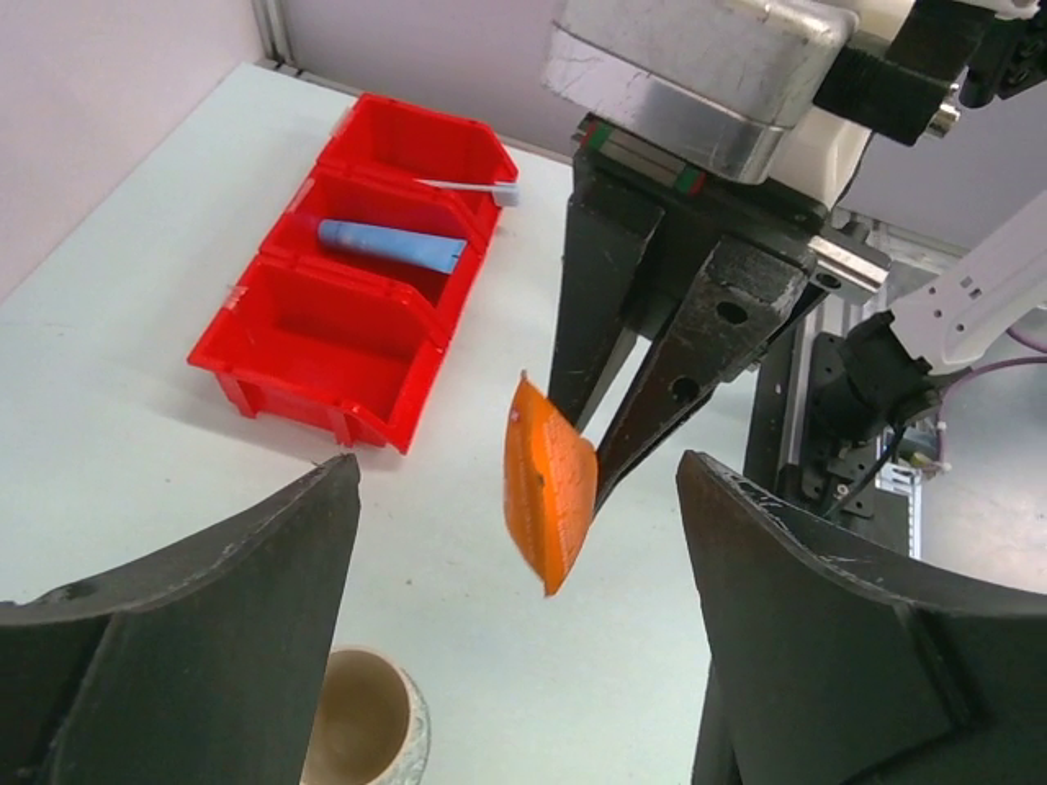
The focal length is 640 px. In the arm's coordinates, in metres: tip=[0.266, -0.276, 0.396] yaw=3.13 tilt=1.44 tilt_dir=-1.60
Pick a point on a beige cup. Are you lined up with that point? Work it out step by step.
Beige cup: at (368, 740)
Where the gripper would land if lowered straight down: (520, 473)
Gap right in the picture ≈ -0.074 m
Gap up in the picture ≈ -0.031 m
Picture right, in the arm's axes = (cos(yaw), sin(yaw)) = (cos(3.13), sin(3.13)) = (-1.000, 0.012)
Picture up, in the arm's axes = (-sin(yaw), cos(yaw)) = (-0.012, -1.000)
Move = gap right × picture right + gap up × picture up = -0.074 × (-1.000, 0.012) + (-0.031) × (-0.012, -1.000) = (0.074, 0.030) m
Target = tip + move = (0.266, -0.276) + (0.074, 0.030) = (0.340, -0.246) m
Distance to move = √(0.074² + 0.030²) = 0.080 m
Lined up (within 0.02 m)? 0.080 ≥ 0.02, so no
